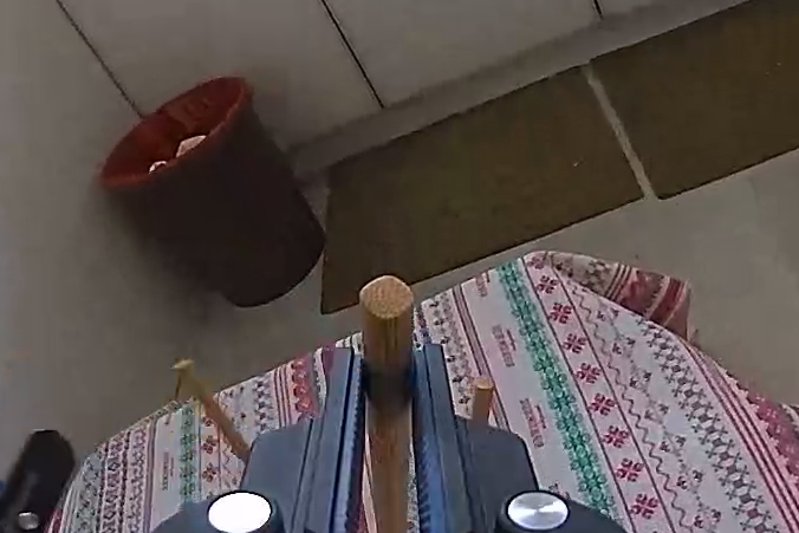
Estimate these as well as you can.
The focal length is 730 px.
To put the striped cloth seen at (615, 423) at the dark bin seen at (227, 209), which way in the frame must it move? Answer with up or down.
up

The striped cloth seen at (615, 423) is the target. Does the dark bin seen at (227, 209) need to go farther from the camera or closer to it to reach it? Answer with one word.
closer

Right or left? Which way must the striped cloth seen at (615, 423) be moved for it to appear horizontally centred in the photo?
left

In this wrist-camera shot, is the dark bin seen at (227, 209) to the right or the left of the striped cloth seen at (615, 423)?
left

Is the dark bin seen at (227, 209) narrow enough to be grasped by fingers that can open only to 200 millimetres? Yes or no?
no

